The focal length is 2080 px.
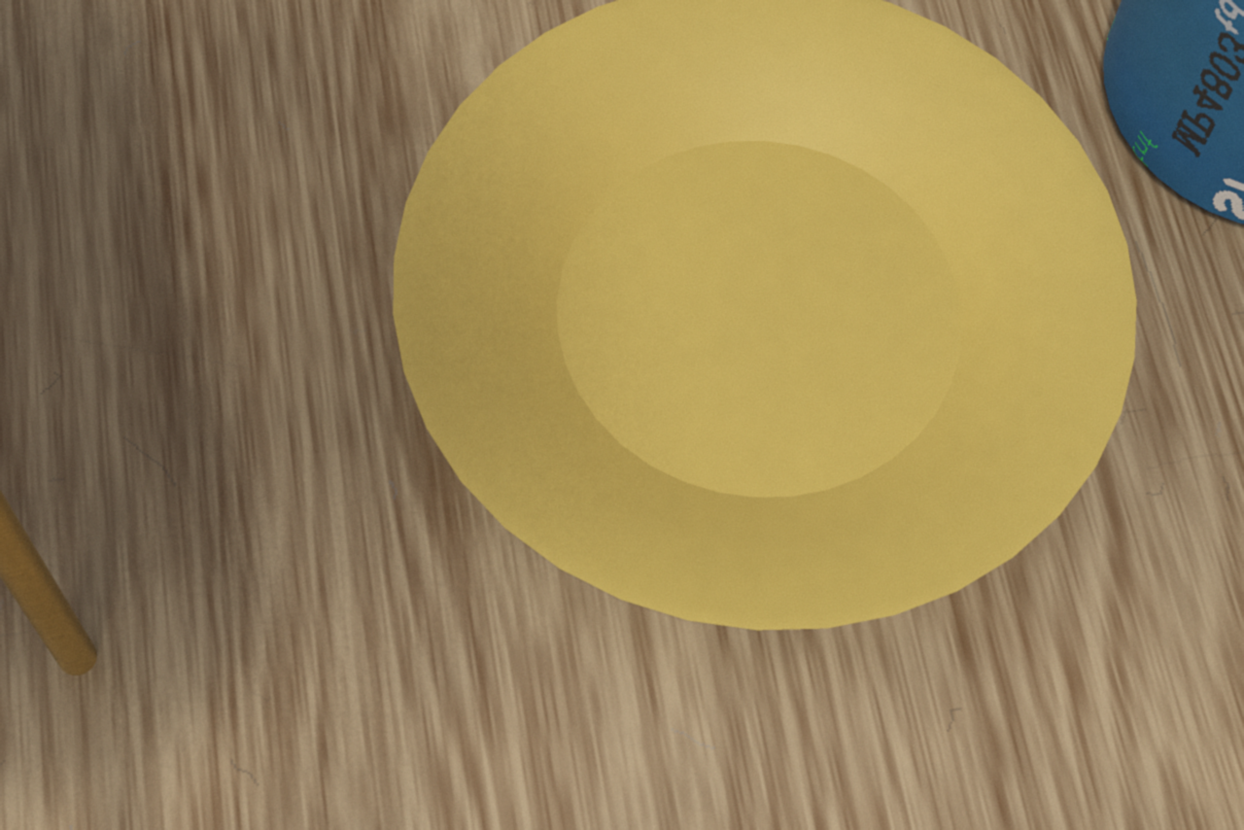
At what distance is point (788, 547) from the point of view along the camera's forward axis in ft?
1.364

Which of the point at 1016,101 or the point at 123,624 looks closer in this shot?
the point at 123,624

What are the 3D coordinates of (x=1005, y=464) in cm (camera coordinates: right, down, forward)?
(7.8, 1.0, 42.3)

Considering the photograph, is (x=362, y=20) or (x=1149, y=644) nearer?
(x=1149, y=644)

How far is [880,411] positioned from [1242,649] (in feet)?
0.288

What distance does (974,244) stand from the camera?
45.2cm

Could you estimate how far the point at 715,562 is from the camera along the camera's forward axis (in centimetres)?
41.2

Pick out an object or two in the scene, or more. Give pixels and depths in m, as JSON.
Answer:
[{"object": "plate", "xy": [764, 307], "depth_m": 0.448}]

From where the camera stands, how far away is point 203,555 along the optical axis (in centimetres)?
42.4

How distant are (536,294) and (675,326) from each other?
3.0 cm

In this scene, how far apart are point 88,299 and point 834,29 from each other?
0.175 m

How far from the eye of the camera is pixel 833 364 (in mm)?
442

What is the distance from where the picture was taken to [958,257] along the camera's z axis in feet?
1.486

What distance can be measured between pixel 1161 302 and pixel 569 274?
130 millimetres

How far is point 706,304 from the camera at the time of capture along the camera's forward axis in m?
0.448

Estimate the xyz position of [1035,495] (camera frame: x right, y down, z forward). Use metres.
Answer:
(0.083, 0.016, 0.416)

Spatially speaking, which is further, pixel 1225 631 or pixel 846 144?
pixel 846 144

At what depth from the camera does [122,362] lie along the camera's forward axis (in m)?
0.442
